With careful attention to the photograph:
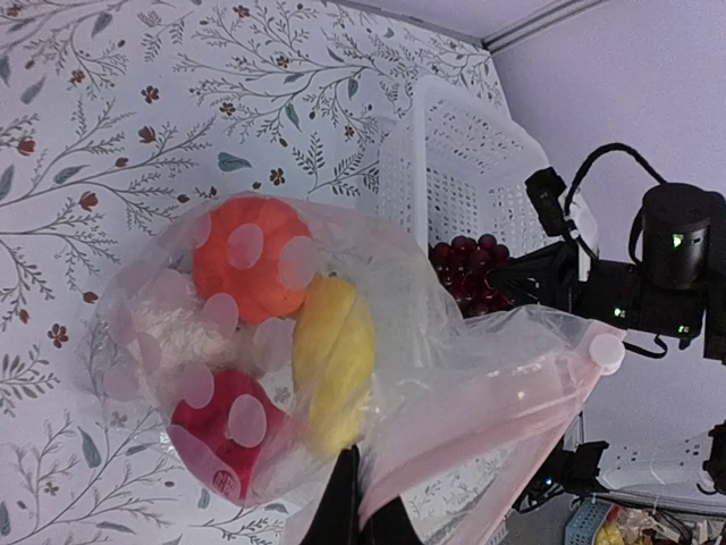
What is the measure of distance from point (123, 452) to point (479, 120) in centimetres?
47.7

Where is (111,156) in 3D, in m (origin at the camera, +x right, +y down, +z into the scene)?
(-0.200, -0.090, 0.260)

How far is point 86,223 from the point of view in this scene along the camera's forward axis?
0.246 metres

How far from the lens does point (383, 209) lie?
1.276 feet

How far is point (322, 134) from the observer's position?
38.6 centimetres

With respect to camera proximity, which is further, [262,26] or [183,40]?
[262,26]

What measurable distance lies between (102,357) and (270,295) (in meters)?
0.154

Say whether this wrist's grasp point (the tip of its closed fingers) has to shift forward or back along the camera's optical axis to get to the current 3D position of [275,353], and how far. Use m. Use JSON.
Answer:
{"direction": "forward", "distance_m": 0.126}

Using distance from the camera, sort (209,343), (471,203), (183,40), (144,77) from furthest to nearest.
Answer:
(471,203) > (183,40) > (144,77) > (209,343)

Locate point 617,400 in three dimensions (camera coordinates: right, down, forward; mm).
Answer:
(544, 279, 658)

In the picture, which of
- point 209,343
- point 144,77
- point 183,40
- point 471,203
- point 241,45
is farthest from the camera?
point 471,203

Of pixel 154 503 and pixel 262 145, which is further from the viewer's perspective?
pixel 262 145

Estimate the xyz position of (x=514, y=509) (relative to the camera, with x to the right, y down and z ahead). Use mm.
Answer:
(267, 415, 540)

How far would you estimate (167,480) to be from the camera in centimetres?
25.8

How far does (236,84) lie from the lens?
331 millimetres

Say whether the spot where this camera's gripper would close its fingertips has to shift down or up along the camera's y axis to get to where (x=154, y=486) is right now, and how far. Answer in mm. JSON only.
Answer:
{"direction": "down", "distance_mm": 126}

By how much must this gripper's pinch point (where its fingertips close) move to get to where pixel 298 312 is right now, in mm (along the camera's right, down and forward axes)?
(-37, -25, 137)

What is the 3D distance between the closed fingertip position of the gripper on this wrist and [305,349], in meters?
0.135

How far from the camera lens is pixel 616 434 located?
668 mm

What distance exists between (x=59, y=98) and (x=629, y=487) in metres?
0.808

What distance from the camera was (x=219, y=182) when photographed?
1.036 ft

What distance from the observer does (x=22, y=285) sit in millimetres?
210

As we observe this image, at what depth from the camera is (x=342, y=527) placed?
0.060 m

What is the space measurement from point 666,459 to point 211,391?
0.555m

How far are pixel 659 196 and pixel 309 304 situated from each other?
10.15 inches

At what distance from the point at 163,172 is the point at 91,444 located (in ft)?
0.746

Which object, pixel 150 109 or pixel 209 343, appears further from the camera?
pixel 150 109
